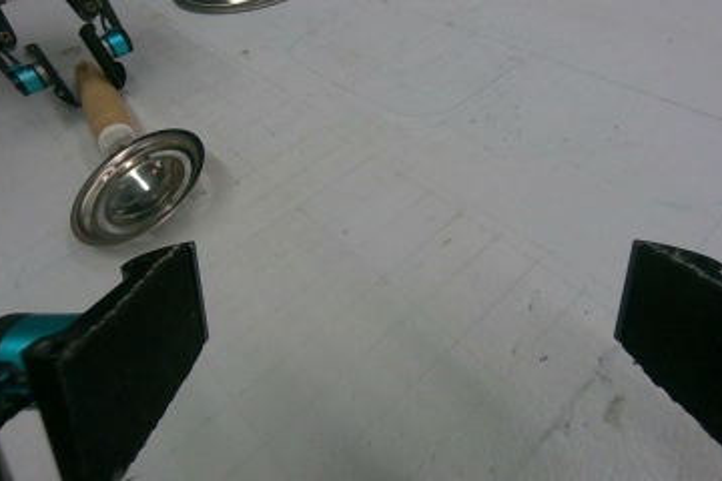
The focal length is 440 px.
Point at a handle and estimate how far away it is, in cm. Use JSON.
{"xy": [107, 117], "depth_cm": 24.9}
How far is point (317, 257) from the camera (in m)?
0.187
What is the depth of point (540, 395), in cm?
14.1
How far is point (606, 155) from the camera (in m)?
0.205
